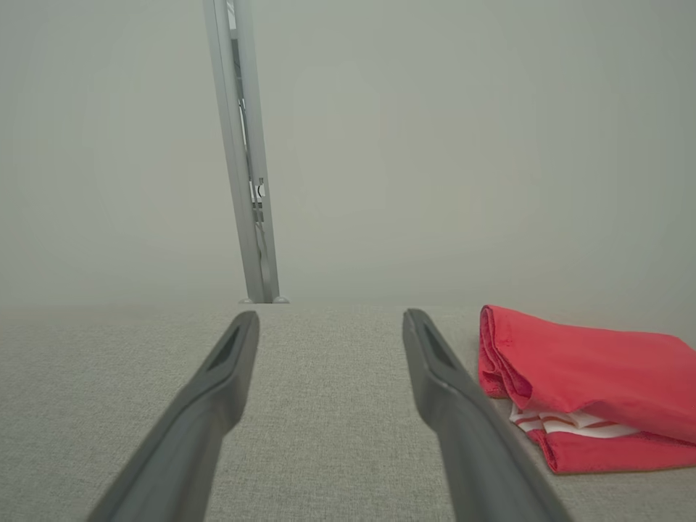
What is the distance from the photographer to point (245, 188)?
709 mm

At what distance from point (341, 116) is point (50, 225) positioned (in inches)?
26.66

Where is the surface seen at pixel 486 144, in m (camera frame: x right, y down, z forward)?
(0.241, -0.202, 0.657)

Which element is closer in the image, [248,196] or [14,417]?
[14,417]

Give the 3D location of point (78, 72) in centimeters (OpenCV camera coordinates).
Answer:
(-49.7, -35.0, 64.4)

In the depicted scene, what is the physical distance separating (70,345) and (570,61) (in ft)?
2.68

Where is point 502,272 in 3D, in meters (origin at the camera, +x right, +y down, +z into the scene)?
(0.307, 0.024, 0.734)

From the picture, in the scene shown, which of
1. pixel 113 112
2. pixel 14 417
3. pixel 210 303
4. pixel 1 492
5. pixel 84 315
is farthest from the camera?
pixel 210 303

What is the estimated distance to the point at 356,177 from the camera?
693mm

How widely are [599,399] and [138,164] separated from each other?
79.5cm

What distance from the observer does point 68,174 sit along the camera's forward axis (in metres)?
0.71

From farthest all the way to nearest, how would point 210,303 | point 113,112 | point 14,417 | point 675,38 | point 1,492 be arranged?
point 210,303 > point 113,112 > point 675,38 > point 14,417 > point 1,492

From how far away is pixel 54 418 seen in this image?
263mm

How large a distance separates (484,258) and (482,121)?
252 millimetres

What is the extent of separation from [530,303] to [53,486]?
2.579 ft

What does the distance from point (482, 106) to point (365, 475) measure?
0.61 metres

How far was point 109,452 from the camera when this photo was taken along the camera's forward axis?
0.773ft

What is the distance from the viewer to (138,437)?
0.25 m

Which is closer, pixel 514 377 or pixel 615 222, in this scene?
pixel 514 377

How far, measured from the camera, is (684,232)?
26.75 inches

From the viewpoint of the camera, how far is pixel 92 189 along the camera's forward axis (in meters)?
0.72

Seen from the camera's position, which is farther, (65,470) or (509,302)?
(509,302)

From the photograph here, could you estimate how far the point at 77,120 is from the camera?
2.209ft
